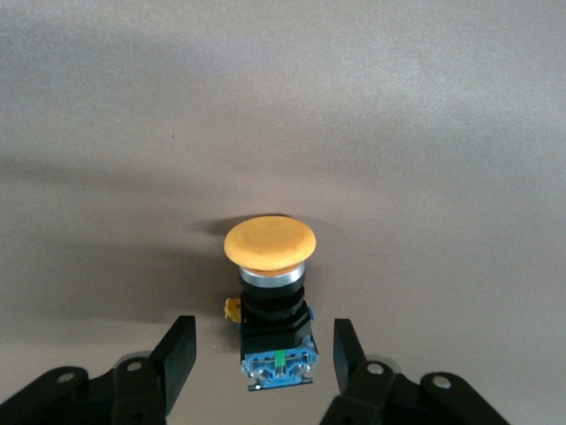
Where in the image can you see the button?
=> (270, 292)
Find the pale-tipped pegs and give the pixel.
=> I can't see the pale-tipped pegs here.
